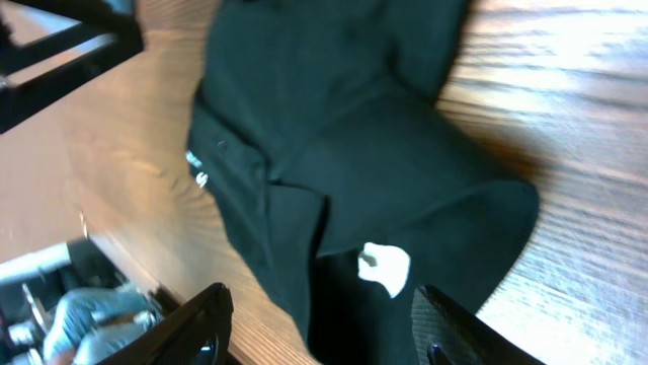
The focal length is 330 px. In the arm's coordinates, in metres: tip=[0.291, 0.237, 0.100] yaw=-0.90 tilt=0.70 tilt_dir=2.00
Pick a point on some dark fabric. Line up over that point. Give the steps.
Dark fabric: pixel (338, 167)
Going straight down, the gripper lands at: (437, 213)
Error right in the picture ≈ -0.044 m
Error up in the picture ≈ 0.020 m
Picture right, in the arm's axes = (cos(yaw), sin(yaw)) = (cos(-0.90), sin(-0.90)) = (0.622, -0.783)
Picture up, in the arm's axes = (-sin(yaw), cos(yaw)) = (0.783, 0.622)
Move = error right × picture right + error up × picture up = -0.044 × (0.622, -0.783) + 0.020 × (0.783, 0.622) = (-0.012, 0.047) m
Target = tip + move = (0.291, 0.237) + (-0.012, 0.047) = (0.279, 0.284) m
Length of the move = √((-0.012)² + 0.047²) = 0.049 m
Lined up already (within 0.02 m)? 0.049 ≥ 0.02, so no
